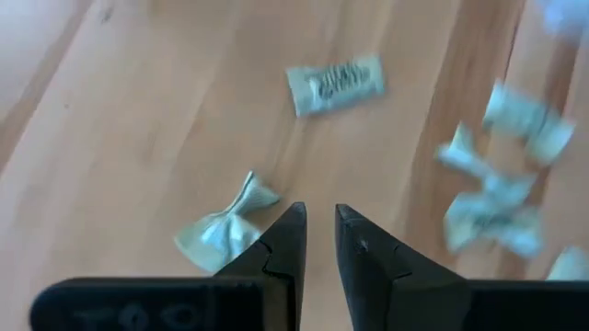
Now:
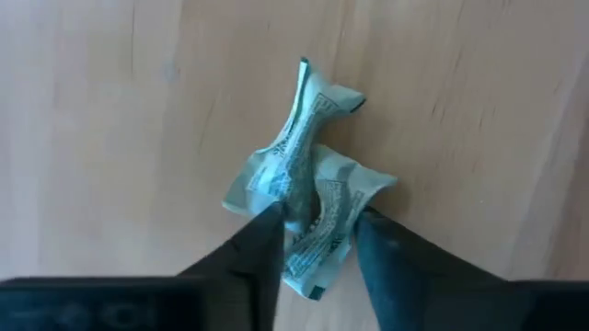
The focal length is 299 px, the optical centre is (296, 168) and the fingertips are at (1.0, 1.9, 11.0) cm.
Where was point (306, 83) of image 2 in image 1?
[251, 183]
